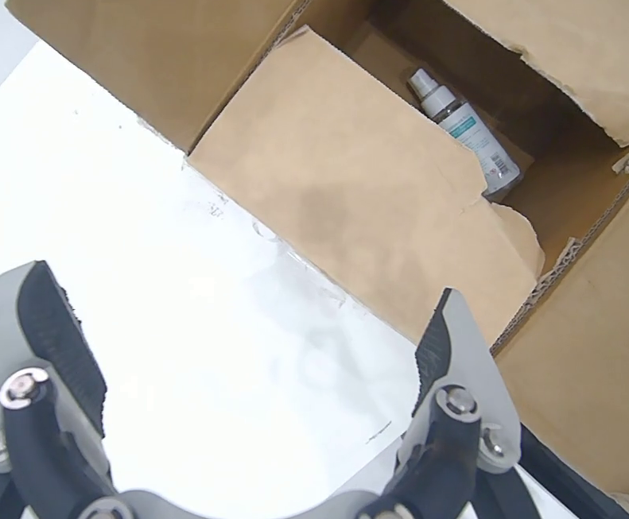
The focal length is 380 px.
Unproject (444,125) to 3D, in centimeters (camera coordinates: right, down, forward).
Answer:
(11.8, -12.3, 37.2)

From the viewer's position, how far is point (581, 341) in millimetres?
246

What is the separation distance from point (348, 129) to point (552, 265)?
159mm

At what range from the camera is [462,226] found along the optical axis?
0.868ft

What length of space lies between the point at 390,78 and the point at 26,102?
0.404 m

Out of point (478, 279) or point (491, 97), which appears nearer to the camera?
point (478, 279)

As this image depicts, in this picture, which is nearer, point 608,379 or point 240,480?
point 608,379

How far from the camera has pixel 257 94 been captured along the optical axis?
0.240m

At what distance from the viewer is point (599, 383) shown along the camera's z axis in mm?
237

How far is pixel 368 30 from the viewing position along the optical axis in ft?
1.316

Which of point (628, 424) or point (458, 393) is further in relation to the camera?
point (628, 424)

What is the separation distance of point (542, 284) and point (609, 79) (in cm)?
13.4

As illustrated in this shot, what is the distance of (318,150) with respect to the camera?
0.245 meters

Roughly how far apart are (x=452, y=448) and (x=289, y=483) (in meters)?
0.400

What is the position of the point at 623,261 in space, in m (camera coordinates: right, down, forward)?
(0.185, 0.001, 0.249)

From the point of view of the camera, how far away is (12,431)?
62mm

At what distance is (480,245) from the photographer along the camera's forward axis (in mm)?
266
